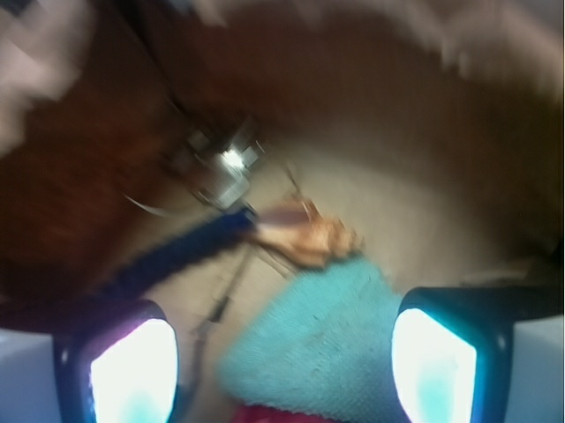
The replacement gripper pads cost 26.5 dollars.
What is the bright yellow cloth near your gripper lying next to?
The cloth near my gripper is teal, not yellow, and it lies next to a seashell.
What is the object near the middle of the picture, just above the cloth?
It is a spiral seashell with a pointed, knobbly shape.
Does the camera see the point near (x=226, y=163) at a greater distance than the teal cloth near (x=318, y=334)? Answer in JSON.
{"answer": true}
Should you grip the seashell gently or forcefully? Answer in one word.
Gently
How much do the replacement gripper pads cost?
26.5 dollars
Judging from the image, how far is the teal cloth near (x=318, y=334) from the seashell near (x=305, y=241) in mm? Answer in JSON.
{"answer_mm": 44}
